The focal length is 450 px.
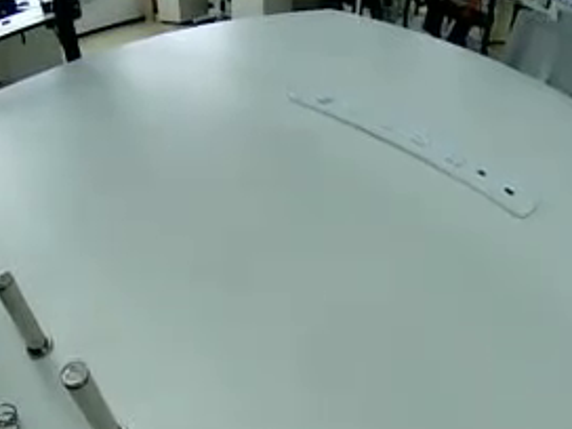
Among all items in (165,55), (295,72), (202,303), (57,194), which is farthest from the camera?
(165,55)

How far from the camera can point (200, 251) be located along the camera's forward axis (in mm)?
293

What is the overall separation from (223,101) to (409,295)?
0.335 meters

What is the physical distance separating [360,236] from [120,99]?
0.375 metres

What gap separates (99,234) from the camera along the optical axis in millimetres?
306

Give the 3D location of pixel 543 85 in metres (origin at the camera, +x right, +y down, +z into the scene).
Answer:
(0.537, -0.310, 0.803)

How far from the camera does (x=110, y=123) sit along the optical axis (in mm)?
470

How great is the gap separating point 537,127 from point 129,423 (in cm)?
63.1

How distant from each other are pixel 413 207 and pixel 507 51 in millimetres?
802

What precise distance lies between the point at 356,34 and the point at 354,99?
1.368 ft

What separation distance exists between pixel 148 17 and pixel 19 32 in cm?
445.3

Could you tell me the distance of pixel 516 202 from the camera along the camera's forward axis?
380mm

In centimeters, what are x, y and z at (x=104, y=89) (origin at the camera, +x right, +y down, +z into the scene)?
(-24.1, -18.8, 57.0)

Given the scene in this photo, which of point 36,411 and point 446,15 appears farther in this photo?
point 446,15

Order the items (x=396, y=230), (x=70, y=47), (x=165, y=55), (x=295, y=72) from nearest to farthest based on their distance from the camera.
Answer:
(x=396, y=230)
(x=295, y=72)
(x=165, y=55)
(x=70, y=47)

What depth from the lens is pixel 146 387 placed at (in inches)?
8.09

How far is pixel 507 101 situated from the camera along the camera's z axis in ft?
2.081

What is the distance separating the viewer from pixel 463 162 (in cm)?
42.8

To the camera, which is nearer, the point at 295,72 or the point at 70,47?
the point at 295,72

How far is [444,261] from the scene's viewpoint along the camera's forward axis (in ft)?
0.985

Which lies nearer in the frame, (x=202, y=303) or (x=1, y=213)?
(x=202, y=303)

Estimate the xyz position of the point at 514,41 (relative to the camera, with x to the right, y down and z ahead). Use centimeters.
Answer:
(52.6, -43.9, 88.7)

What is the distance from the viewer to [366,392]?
21.2cm
